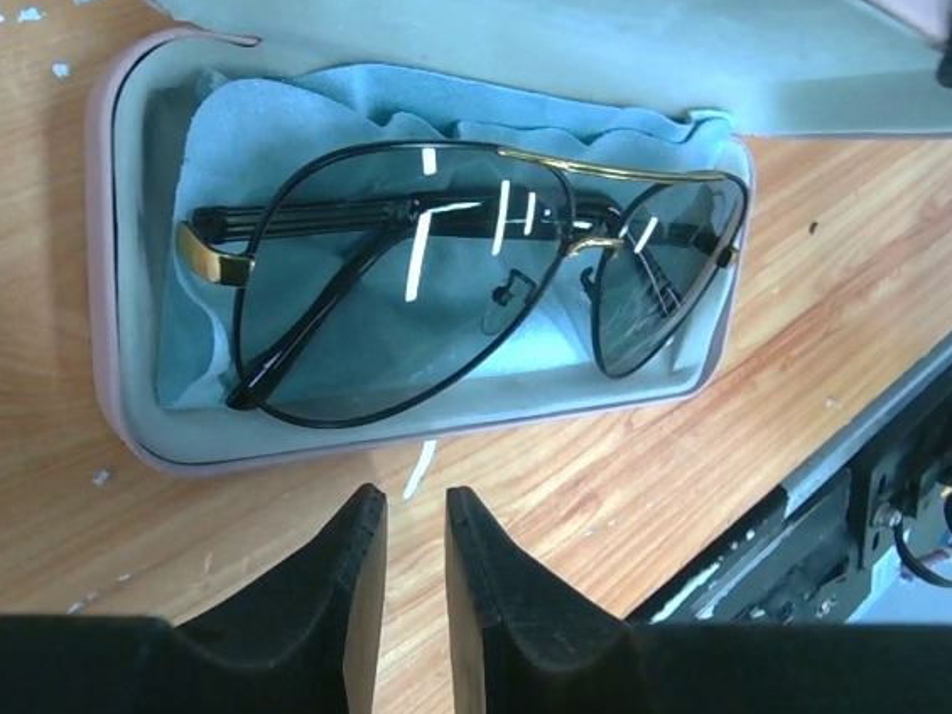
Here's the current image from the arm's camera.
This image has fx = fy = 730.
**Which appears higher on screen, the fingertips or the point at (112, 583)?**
the fingertips

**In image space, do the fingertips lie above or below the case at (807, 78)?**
below

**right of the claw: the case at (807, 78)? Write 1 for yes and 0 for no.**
1

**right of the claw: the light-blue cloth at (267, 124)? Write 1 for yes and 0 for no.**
0

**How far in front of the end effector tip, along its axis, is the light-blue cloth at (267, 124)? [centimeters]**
2.0

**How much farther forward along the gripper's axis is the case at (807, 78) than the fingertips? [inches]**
2.4

